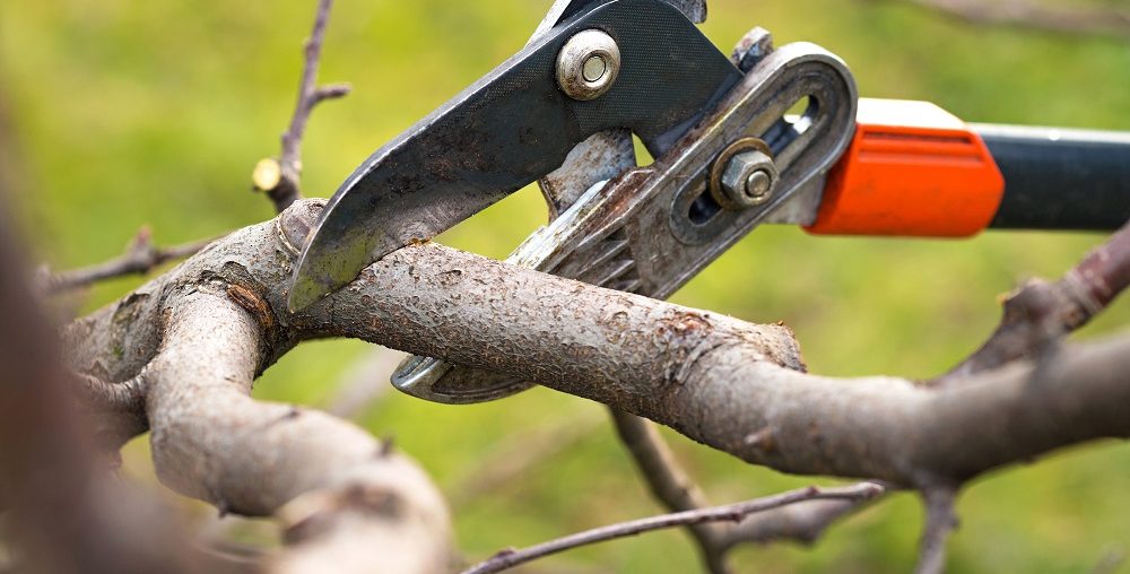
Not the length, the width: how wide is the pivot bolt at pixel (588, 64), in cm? It's about 1.9 centimeters across.
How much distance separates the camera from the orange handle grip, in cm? About 52.8 centimeters.
